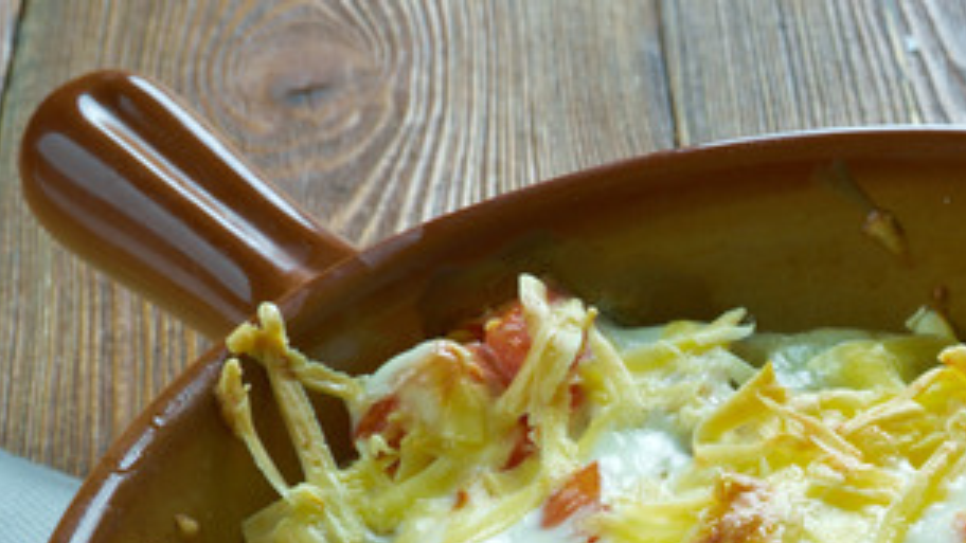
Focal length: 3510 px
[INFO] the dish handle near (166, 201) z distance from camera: 47.1 cm
